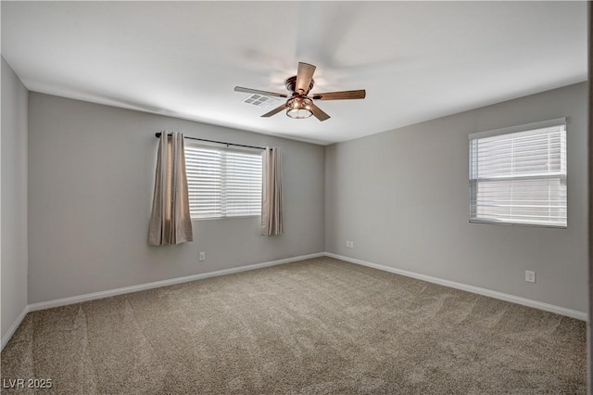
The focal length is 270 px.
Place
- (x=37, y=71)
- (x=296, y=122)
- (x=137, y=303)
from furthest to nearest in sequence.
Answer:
(x=296, y=122) > (x=137, y=303) > (x=37, y=71)

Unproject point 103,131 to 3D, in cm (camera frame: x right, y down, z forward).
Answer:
(-247, -85, 343)

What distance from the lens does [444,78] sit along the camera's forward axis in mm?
2715

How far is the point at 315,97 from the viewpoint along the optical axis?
8.52 feet

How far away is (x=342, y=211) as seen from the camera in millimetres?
5566

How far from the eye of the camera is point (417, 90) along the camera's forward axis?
3002 mm

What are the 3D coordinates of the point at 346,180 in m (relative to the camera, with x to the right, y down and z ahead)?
(1.03, -0.35, 5.45)

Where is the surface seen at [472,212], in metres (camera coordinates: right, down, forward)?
(2.39, 0.21, 3.66)

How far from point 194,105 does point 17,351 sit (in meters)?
2.93

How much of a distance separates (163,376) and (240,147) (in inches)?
137

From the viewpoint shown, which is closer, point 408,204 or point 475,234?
point 475,234

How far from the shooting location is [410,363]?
205 centimetres

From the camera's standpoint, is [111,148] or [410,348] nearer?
[410,348]

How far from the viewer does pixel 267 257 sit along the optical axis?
499cm

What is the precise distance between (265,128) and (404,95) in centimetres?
230

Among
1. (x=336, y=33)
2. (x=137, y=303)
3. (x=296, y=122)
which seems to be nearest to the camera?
(x=336, y=33)

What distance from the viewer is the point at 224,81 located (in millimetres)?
2773

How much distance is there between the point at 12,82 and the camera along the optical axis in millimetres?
2529

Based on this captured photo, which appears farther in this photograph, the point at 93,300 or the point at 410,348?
the point at 93,300

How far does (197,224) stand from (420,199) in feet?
11.6

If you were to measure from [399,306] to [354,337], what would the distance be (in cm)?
98

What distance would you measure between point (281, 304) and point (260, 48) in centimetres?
270

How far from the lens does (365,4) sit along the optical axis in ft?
5.56
